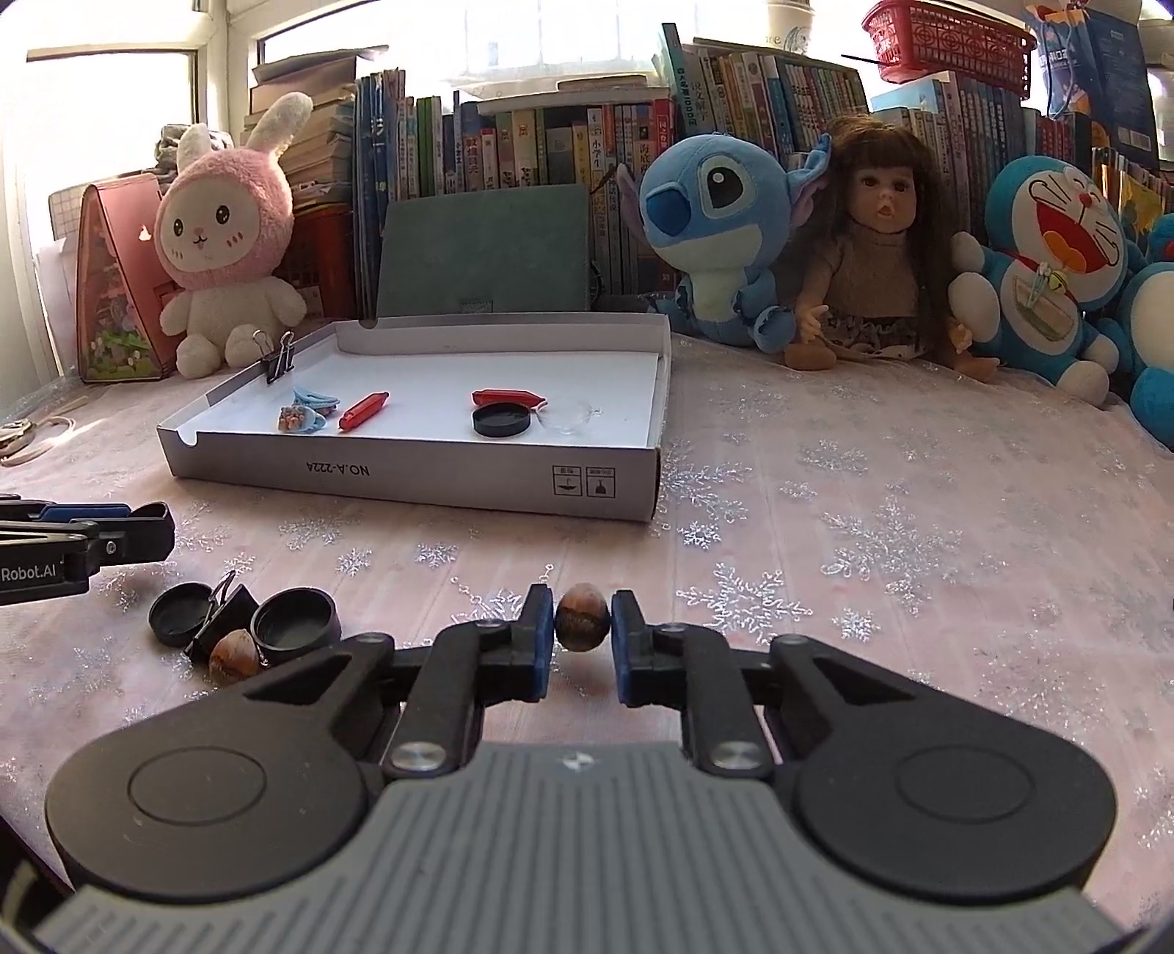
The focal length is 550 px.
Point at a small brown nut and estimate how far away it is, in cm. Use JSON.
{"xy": [582, 618], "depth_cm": 12.8}
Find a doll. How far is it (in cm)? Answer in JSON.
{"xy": [885, 250], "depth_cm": 40.3}
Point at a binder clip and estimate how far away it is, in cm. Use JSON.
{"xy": [230, 611], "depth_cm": 16.9}
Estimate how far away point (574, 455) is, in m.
0.23
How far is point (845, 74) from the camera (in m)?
0.45
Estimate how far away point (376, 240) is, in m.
0.56
